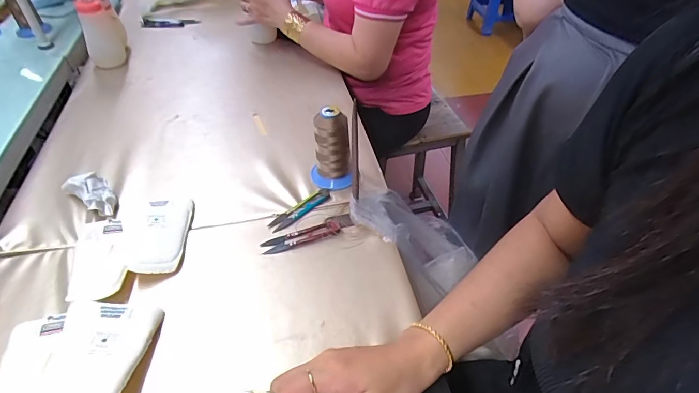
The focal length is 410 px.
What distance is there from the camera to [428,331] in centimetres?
36.0

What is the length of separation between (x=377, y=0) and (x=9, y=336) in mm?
696

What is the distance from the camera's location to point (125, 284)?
0.465 meters

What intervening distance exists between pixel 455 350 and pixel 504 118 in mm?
304

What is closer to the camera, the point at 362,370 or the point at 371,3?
the point at 362,370

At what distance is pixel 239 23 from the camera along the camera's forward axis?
879 millimetres

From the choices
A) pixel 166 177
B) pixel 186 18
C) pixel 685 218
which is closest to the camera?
pixel 685 218

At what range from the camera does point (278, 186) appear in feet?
1.992

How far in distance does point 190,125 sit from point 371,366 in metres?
0.549

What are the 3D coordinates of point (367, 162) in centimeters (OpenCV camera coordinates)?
(2.7, -5.2, 62.0)

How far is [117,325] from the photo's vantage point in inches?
16.41

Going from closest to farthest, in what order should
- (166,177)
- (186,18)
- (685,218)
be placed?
(685,218) → (166,177) → (186,18)

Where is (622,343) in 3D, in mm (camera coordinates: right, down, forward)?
(137, 74, 207)

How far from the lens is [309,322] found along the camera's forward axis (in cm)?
44.4

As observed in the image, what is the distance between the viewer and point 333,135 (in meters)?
0.540

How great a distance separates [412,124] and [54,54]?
787 millimetres

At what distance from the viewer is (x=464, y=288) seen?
1.278 ft

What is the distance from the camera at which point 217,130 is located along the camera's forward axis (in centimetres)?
69.6

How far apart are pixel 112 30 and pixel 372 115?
0.565 m

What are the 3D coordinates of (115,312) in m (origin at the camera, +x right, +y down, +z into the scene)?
(-0.244, 0.120, 0.427)

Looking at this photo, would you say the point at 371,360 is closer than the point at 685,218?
No

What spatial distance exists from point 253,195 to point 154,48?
51.0 cm

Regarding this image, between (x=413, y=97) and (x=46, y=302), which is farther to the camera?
(x=413, y=97)
